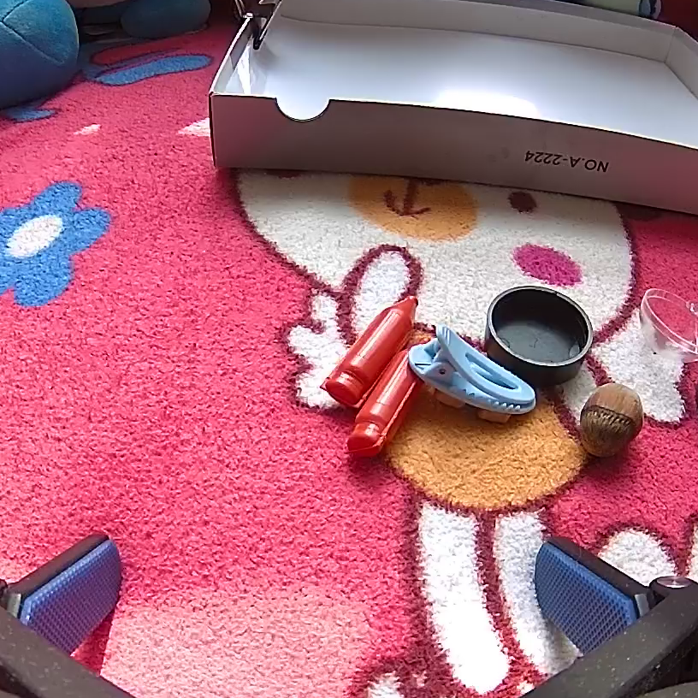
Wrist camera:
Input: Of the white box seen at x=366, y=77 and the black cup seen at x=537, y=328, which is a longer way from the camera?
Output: the white box
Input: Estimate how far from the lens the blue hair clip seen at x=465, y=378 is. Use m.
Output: roughly 0.170 m
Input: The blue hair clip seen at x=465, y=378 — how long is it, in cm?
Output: roughly 3.4 cm
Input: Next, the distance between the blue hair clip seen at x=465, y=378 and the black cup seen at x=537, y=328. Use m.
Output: roughly 0.042 m
